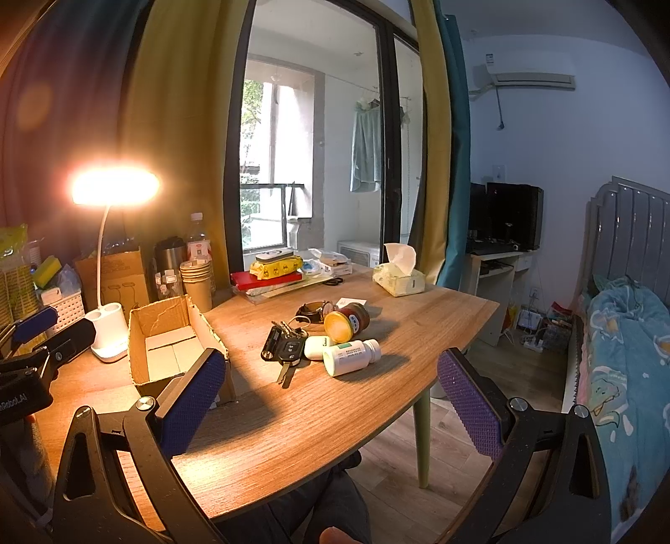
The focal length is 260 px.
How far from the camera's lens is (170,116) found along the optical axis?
477 mm

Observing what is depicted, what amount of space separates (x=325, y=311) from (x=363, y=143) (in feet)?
6.349

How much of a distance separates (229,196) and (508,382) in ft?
5.583

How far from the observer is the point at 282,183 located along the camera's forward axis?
8.264 ft

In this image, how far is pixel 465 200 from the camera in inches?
42.23

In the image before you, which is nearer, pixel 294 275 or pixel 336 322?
pixel 336 322

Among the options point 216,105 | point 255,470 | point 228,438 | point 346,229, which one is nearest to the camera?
point 255,470

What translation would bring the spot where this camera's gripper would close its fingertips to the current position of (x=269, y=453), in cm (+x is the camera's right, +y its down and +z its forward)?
(-6.5, 15.0, 8.4)

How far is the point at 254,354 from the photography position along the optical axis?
15.62 inches

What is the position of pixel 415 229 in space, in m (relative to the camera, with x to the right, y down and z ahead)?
(0.438, -0.231, 1.283)

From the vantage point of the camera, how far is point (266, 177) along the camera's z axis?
2585mm

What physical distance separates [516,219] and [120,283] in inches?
82.07

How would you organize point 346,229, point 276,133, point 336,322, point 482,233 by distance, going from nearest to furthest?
point 336,322, point 482,233, point 276,133, point 346,229

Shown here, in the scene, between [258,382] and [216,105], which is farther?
[216,105]

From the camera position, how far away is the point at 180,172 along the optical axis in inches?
21.44

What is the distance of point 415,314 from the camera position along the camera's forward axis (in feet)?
1.718

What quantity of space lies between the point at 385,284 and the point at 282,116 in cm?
251.2

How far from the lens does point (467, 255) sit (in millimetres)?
1177

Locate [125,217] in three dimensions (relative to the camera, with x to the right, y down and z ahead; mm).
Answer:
(-492, -134, 462)

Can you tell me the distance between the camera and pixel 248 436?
0.234m

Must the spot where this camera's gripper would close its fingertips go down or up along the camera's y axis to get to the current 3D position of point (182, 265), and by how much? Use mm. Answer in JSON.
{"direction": "up", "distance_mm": 55}

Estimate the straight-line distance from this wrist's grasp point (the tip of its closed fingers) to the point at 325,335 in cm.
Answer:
34.2

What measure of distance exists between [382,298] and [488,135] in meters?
2.044

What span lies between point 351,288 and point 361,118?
1.880 meters

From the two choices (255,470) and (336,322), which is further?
(336,322)

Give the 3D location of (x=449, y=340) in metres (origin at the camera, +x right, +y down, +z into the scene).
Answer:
(0.211, 0.120, 0.418)

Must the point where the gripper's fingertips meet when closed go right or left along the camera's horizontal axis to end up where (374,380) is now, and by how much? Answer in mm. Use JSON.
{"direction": "right", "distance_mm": 59}
